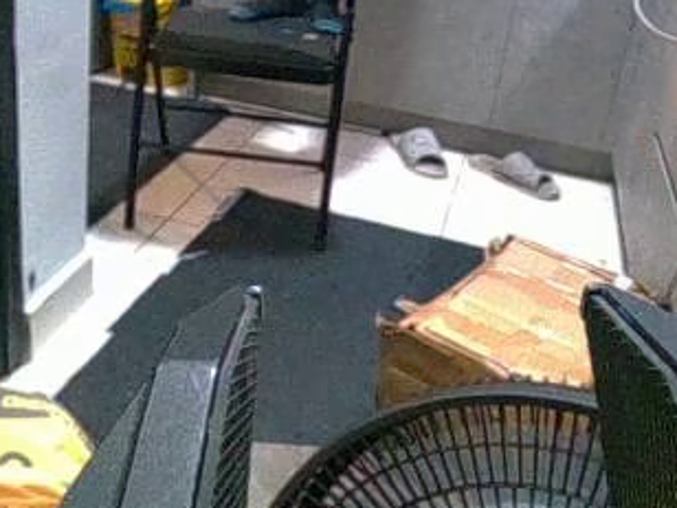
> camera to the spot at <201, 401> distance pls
About 0.085 m.
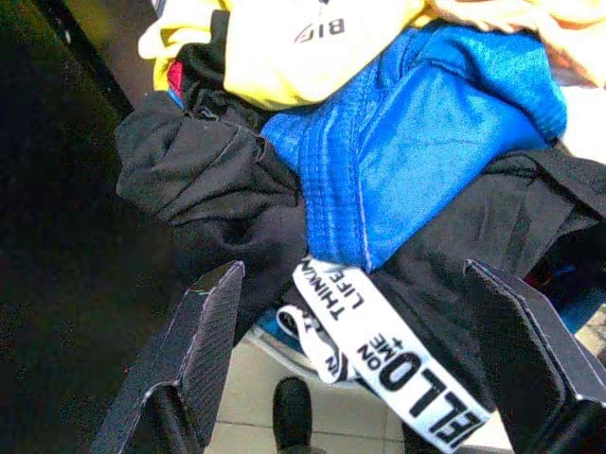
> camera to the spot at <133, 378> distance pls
About 0.067 m.
